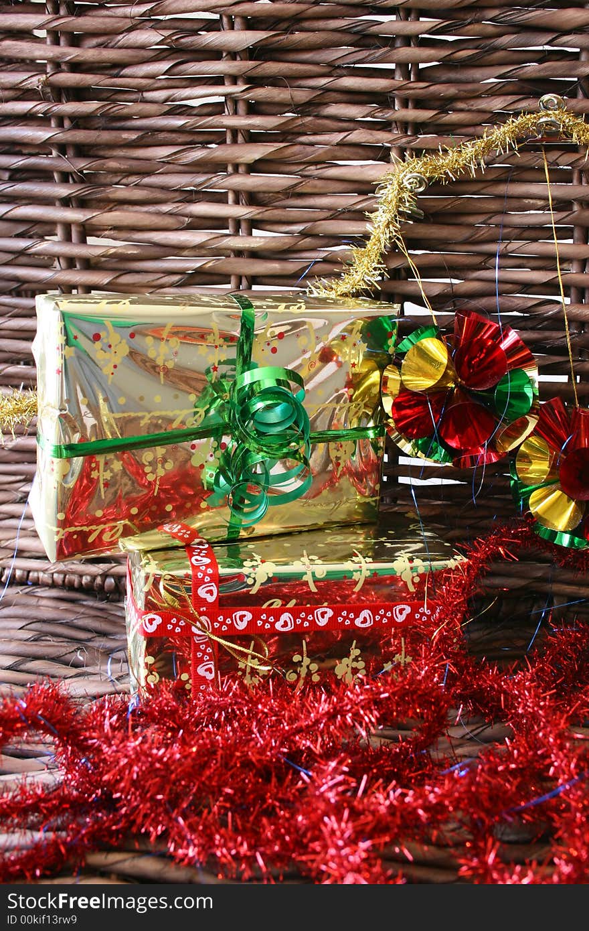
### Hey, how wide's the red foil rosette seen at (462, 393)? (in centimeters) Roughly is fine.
about 10 cm

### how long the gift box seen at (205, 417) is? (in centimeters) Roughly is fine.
about 22 cm

